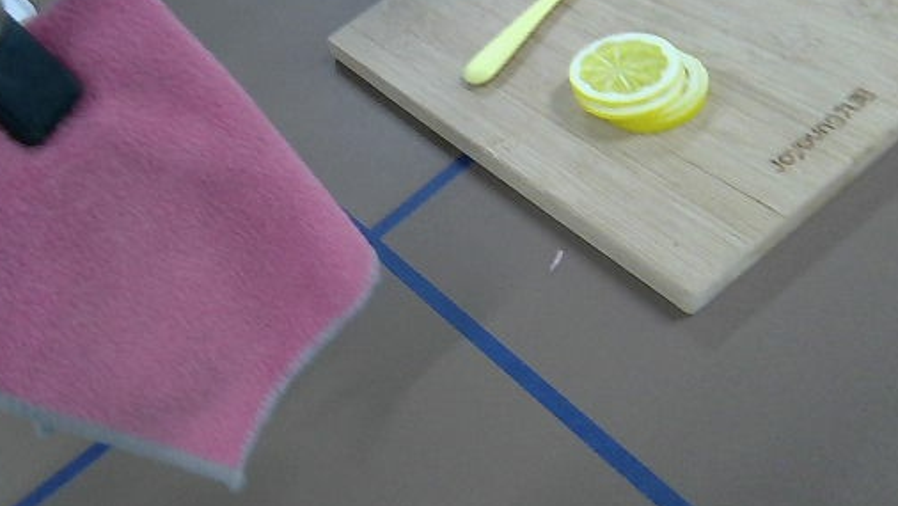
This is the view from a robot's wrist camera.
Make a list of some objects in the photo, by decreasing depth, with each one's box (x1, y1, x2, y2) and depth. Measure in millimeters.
- lemon slice: [568, 32, 685, 107], 459 mm
- lemon slice: [614, 55, 708, 133], 443 mm
- lemon slice: [575, 64, 690, 124], 440 mm

